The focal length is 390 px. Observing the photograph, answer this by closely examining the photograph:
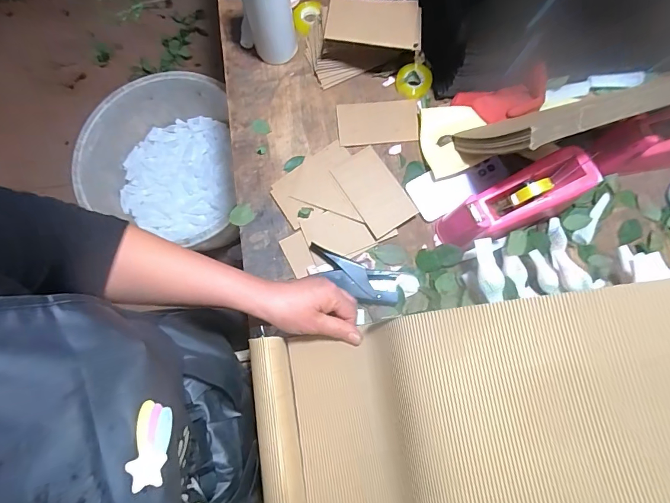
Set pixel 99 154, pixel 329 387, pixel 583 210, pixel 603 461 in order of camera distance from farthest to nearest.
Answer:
pixel 99 154 → pixel 583 210 → pixel 329 387 → pixel 603 461

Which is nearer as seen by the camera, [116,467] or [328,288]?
[116,467]

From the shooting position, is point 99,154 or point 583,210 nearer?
point 583,210

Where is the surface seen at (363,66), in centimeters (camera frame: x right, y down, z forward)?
(4.8, -31.4, 66.2)

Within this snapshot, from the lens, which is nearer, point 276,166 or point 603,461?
point 603,461

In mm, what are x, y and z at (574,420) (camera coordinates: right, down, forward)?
(218, 154, 355)

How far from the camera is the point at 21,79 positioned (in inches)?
66.00

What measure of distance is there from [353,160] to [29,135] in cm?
201.6

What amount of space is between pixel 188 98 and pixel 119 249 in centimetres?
100.5

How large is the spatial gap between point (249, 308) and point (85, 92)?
173.2cm

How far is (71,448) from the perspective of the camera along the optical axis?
8.24 inches

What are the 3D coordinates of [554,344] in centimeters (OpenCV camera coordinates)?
(20.8, 8.8, 36.8)

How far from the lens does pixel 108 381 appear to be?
23.3 cm

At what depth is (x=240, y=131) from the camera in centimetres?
65.9

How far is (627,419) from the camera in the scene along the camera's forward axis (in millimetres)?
346

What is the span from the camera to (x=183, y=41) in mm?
1571

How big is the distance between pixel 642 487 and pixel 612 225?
1.344 feet

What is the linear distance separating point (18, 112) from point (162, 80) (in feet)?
3.898

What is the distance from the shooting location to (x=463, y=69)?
592 mm

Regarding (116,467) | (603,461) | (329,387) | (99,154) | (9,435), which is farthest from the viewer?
(99,154)

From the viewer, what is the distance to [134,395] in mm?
242

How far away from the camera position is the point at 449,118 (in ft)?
2.084

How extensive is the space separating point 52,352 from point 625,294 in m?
0.448
